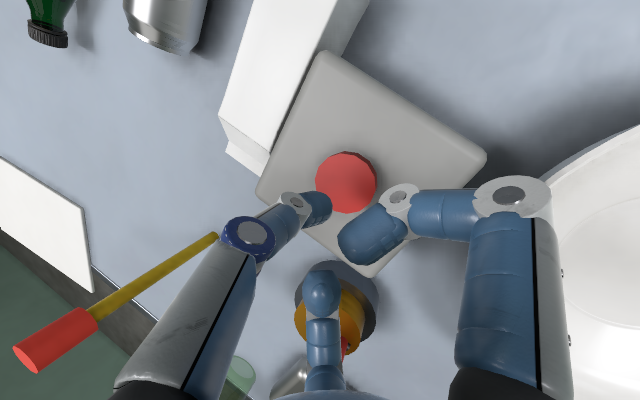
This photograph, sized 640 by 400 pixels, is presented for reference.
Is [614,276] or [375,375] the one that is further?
[375,375]

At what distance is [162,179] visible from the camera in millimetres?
357

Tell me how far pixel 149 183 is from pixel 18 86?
11.30 inches

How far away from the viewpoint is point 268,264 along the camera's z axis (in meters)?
0.342

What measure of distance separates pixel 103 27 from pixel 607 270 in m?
0.580

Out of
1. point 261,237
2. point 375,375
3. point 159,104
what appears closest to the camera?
point 261,237

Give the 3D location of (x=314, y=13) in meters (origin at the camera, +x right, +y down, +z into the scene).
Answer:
(-0.004, -0.125, 0.163)

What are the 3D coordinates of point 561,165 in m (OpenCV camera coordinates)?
(0.143, -0.020, 0.144)

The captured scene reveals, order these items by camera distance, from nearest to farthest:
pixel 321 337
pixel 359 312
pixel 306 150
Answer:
pixel 321 337 → pixel 306 150 → pixel 359 312

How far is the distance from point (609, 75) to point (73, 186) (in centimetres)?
71.0

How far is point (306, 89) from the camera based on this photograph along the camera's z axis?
167 millimetres

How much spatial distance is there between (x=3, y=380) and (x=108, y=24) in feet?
12.693

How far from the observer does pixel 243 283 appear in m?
0.067

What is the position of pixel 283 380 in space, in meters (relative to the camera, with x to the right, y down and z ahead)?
(-0.057, 0.284, 0.383)

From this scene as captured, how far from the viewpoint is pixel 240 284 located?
0.066 m

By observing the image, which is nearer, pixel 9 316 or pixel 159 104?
pixel 159 104

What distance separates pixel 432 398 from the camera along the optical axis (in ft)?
1.059

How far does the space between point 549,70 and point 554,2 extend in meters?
0.042

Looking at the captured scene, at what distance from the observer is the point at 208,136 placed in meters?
0.302

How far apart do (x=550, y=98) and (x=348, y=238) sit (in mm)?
205

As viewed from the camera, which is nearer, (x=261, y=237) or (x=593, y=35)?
(x=261, y=237)

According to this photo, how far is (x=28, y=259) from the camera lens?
9.489ft

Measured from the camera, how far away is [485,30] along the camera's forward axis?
181 mm
